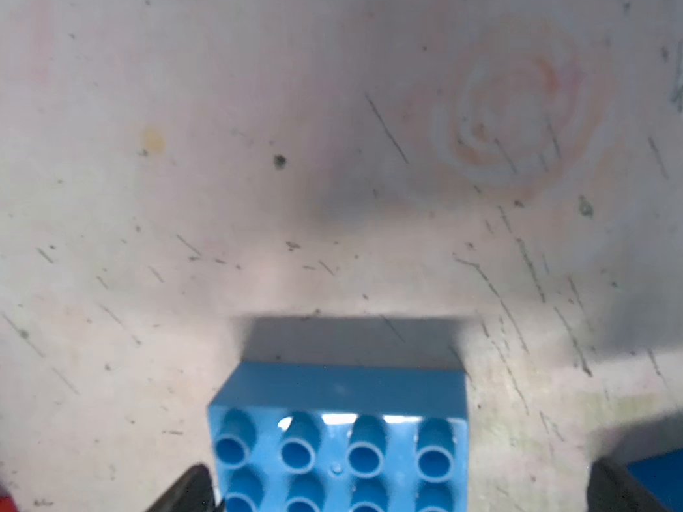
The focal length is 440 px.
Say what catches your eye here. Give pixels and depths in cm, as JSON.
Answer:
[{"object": "light blue brick", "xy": [339, 412], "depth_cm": 10.7}, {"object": "counter", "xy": [504, 95], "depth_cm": 9.7}]

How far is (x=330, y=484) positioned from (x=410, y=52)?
9.9 centimetres

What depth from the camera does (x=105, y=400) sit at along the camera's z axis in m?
0.151

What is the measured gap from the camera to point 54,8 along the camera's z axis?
116mm

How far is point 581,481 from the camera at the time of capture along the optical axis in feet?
0.404

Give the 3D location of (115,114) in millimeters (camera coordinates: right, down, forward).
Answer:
(-58, -35, 121)

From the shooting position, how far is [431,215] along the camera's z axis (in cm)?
11.0

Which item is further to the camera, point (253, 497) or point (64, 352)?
point (64, 352)

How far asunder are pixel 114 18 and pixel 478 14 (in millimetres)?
89

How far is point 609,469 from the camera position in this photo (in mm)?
85

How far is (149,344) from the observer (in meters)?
0.141

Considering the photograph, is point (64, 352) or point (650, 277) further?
point (64, 352)

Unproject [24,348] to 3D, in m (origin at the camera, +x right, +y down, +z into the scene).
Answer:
(-0.097, 0.026, 0.152)

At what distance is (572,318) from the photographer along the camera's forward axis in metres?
0.109

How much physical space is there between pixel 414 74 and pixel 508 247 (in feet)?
0.150

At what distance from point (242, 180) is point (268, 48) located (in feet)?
0.104

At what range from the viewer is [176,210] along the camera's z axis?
0.411ft

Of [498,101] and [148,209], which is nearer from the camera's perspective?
[498,101]
